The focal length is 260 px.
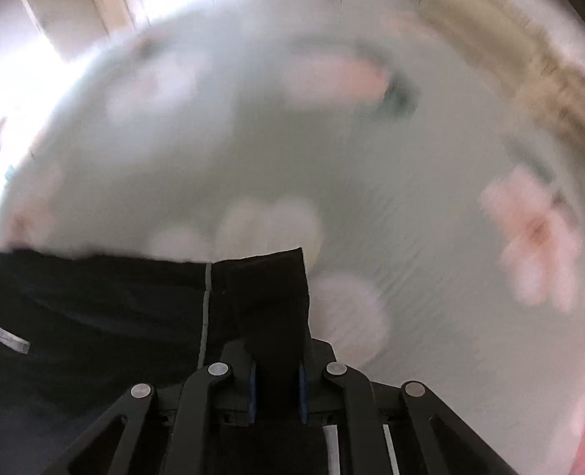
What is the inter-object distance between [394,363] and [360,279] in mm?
59

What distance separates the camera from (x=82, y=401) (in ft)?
0.403

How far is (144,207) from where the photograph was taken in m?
0.194

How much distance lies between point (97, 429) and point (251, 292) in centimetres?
6.9

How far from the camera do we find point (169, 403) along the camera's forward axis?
0.194 ft

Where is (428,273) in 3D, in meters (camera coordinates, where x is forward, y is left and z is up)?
(0.161, -0.096, -0.024)

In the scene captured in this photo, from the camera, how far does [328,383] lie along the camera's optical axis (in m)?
0.070

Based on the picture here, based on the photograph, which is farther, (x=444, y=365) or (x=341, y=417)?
(x=444, y=365)

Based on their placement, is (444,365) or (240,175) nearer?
(444,365)

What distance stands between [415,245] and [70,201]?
1.124 feet

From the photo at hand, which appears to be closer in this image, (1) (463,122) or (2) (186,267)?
(2) (186,267)

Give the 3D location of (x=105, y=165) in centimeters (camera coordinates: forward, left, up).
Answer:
(22.3, 20.8, 8.6)

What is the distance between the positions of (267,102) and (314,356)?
0.253 m

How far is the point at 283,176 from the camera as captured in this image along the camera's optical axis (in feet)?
0.651

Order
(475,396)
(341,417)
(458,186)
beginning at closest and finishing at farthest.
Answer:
(341,417)
(475,396)
(458,186)

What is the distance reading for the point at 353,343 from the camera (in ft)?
0.468

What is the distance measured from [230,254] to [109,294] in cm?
10.4

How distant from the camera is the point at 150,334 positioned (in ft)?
0.477

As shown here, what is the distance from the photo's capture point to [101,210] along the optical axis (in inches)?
7.71

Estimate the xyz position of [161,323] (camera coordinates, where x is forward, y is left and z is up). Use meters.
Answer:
(0.149, 0.088, -0.057)

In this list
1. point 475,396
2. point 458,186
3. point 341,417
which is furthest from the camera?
point 458,186

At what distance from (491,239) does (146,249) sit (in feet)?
0.943

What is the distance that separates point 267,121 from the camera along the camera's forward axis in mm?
231
